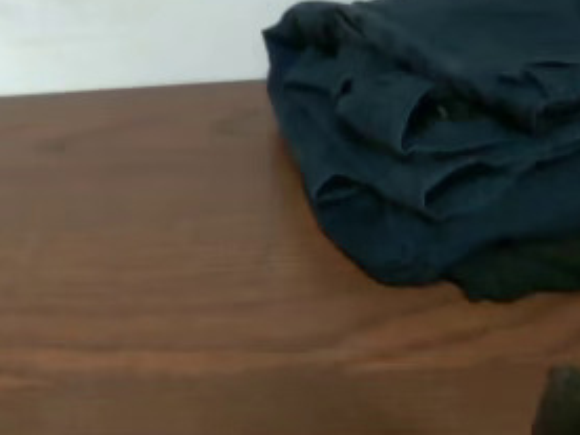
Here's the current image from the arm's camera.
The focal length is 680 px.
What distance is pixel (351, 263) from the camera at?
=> Roughly 39.9 cm from the viewpoint.
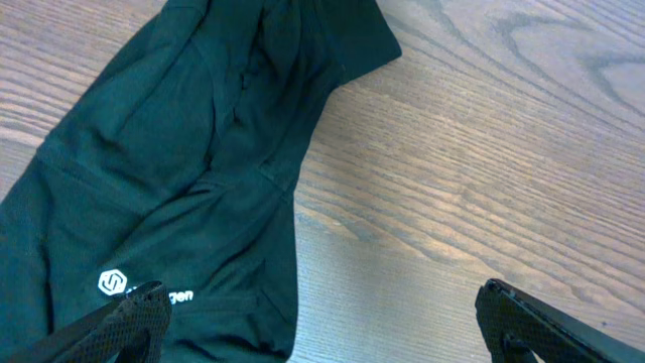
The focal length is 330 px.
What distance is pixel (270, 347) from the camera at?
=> Roughly 29.8 cm from the viewpoint.
